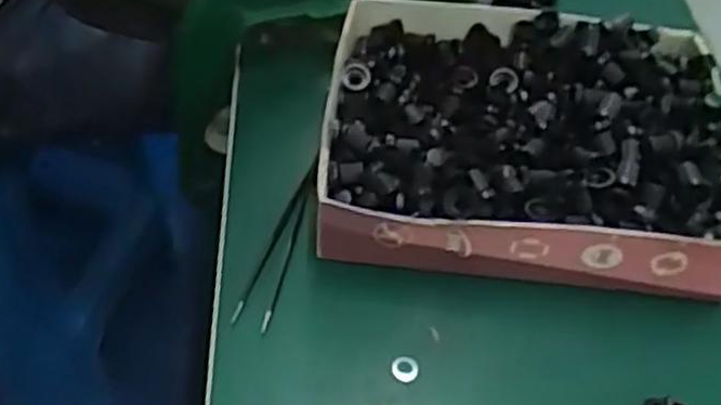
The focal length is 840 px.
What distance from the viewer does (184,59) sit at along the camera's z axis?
1.698 ft

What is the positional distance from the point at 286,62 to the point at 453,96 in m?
0.104

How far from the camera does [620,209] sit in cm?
38.7

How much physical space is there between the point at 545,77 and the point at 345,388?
0.689 feet

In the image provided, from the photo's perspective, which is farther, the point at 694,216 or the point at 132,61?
the point at 132,61

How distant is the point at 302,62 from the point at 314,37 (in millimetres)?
17

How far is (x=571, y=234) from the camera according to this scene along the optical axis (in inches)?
14.96

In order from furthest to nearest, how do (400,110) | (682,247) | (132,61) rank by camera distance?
(132,61) → (400,110) → (682,247)

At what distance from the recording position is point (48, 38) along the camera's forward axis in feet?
2.278

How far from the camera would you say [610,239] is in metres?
0.380

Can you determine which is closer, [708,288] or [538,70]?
[708,288]

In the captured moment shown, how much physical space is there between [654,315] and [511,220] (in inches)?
3.39

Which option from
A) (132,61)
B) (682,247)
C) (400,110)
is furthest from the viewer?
(132,61)

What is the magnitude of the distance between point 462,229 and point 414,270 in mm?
40

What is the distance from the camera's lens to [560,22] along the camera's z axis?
1.555ft

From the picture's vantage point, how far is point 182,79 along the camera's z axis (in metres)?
0.533

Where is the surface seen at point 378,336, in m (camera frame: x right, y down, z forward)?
(0.008, 0.061, 0.388)

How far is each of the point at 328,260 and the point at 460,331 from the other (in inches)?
2.90

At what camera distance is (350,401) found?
37.1cm

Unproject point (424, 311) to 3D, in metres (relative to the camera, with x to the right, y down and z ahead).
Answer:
(0.030, 0.051, 0.398)

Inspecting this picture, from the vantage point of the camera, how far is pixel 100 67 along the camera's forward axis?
686 millimetres

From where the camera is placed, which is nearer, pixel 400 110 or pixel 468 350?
pixel 468 350

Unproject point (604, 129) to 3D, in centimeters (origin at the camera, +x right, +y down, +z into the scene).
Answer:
(11.8, -3.6, 41.4)
